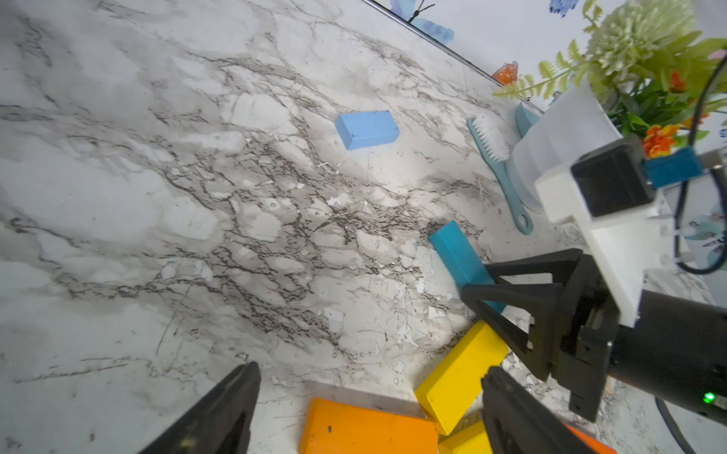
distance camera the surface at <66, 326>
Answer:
Its depth is about 12.8cm.
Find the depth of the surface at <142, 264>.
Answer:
It's 14.9cm away.
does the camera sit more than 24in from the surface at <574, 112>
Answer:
Nope
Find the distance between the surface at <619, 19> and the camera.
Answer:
21.1cm.
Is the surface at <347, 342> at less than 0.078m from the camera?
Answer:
Nope
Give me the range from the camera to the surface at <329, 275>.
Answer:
Around 19.3cm.
